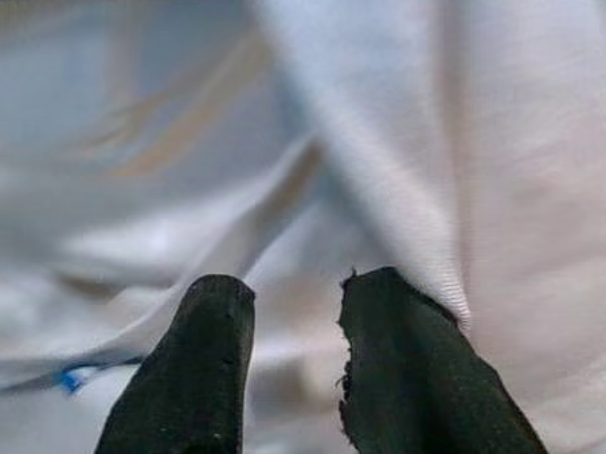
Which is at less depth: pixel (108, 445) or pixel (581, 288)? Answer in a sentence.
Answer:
Pixel (108, 445) is nearer the lens.
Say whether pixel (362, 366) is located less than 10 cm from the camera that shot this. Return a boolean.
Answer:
true
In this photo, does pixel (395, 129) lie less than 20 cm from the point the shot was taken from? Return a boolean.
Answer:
true
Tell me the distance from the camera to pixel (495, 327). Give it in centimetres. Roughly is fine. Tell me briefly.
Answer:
9 cm from the camera.
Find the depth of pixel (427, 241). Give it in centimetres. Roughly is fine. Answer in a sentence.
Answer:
I'd estimate 8 cm.
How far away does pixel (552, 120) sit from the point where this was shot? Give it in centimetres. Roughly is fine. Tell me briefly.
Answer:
About 9 cm.
